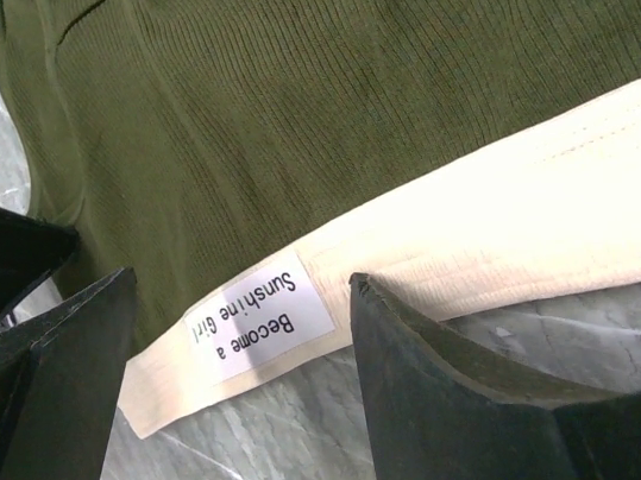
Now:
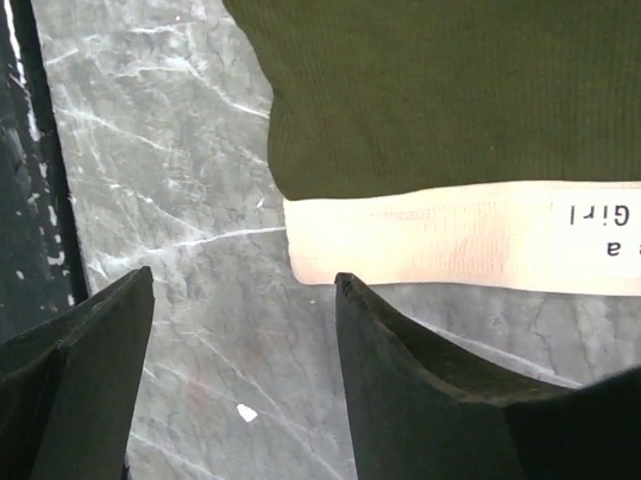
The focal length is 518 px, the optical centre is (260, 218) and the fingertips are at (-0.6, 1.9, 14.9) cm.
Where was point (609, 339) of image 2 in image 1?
[252, 445]
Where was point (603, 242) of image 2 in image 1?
[214, 350]
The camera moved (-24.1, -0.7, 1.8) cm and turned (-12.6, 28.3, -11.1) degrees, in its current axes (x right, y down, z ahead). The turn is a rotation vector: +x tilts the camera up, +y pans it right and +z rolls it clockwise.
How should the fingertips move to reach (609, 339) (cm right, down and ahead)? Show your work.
Match in image 1: (252, 445)
Lens distortion: small
Without the rotation = (252, 445) rotated by (12.6, -28.3, 11.1) degrees = (-57, 310)
Disparity in x = -57 - 609 = -666 px
Pixels from centre = -57 - 260 = -317 px
Depth = (focal length * move right - pixels from centre * move ahead) / disparity = (518 * (-24.1) - (-317) * 1.8) / (-666) = (-12483.8 - (-570.6)) / (-666) = -11913.2 / (-666) = 17.9 cm
Right of the camera = (x - centre x) * depth / focal length = (609 - 260) * 17.9 / 518 = 12.1 cm
Down from the camera = (y - centre y) * depth / focal length = (339 - 218) * 17.9 / 518 = 4.2 cm
From the fingertips = (right, down, depth) - fingertips = (12.1, 4.2, 17.9) - (-0.6, 1.9, 14.9) = (12.7, 2.3, 3.0) cm
Between the fingers? no
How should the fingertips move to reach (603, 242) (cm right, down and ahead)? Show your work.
Match in image 1: (214, 350)
Lens distortion: small
Without the rotation = (214, 350) rotated by (12.6, -28.3, 11.1) degrees = (-93, 205)
Disparity in x = -93 - 603 = -696 px
Pixels from centre = -93 - 260 = -353 px
Depth = (focal length * move right - pixels from centre * move ahead) / disparity = (518 * (-24.1) - (-353) * 1.8) / (-696) = (-12483.8 - (-635.4)) / (-696) = -11848.4 / (-696) = 17.0 cm
Right of the camera ~ 11.4 cm
Down from the camera ~ 0.8 cm
From the fingertips = (right, down, depth) - fingertips = (11.4, 0.8, 17.0) - (-0.6, 1.9, 14.9) = (12.0, -1.1, 2.1) cm
Between the fingers? no
